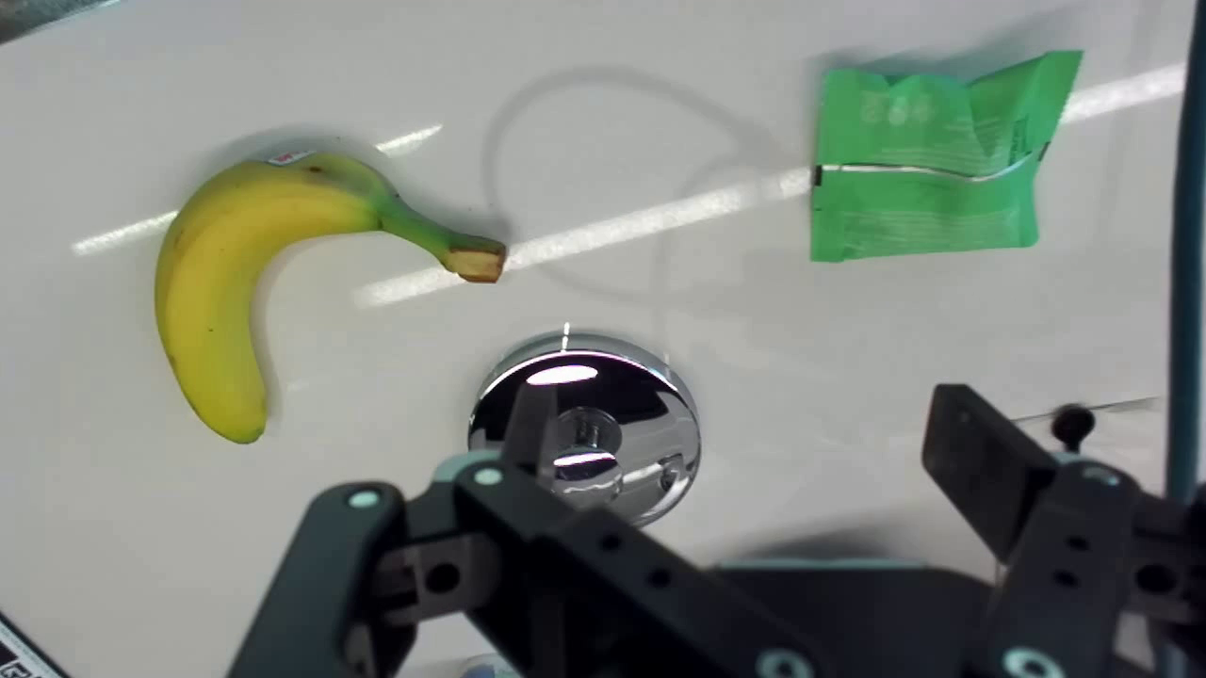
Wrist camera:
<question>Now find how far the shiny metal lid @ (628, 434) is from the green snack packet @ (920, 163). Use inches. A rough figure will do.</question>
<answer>8</answer>
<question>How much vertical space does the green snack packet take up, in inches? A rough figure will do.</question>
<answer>1</answer>
